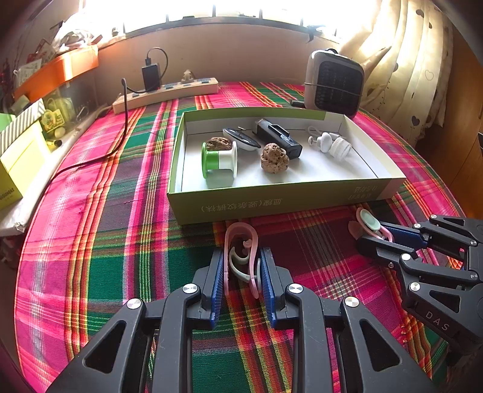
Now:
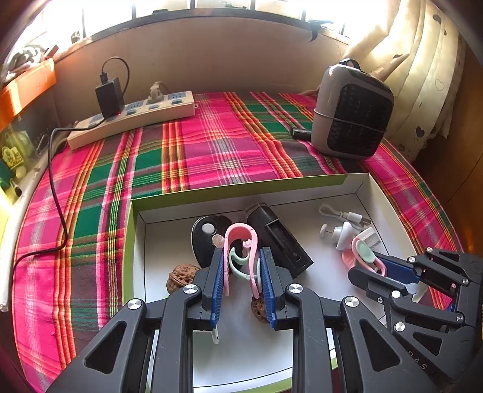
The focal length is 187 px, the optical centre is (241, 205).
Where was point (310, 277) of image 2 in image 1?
[301, 161]
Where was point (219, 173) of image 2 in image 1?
hidden
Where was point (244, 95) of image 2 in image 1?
[255, 84]
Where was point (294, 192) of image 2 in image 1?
[288, 119]
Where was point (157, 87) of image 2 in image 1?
[189, 72]
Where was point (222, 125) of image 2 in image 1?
[239, 97]
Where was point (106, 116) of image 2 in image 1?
[148, 89]
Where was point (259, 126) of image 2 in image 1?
[266, 99]
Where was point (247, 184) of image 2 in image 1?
[257, 107]
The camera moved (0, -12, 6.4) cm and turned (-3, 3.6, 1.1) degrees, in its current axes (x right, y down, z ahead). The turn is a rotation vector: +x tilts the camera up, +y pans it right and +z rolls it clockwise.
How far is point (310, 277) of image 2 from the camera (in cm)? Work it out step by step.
Match in image 1: (301, 161)
Lens distortion: too large to triangulate
Depth ~ 13.7 cm
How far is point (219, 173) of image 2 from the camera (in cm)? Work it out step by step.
Match in image 1: hidden, so can't triangulate
Depth ~ 20.0 cm
